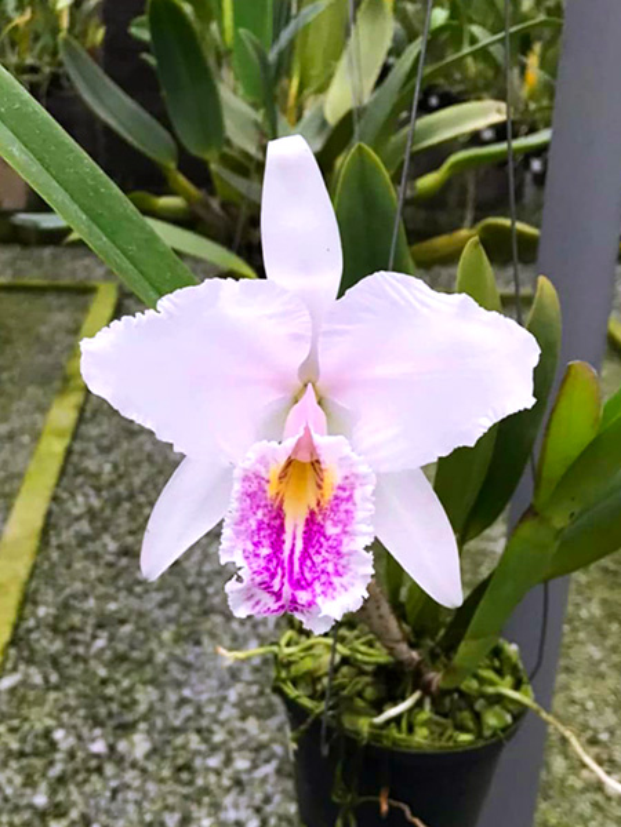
the cattleya orchid bloom seen at (x=309, y=410) depth (from camera)	42 cm
pixel (x=428, y=556) distance to camera	45 cm
real distance the pink frilly lip seen at (x=301, y=524) to the cattleya orchid bloom seen at (x=309, y=410)	4 cm
the pink frilly lip seen at (x=301, y=524) depth from viewpoint	42 cm
pixel (x=320, y=546) distance to camera	42 cm
distance camera to pixel (x=298, y=507)	42 cm
pixel (x=298, y=507) ↔ pixel (x=438, y=444) distance	5 cm
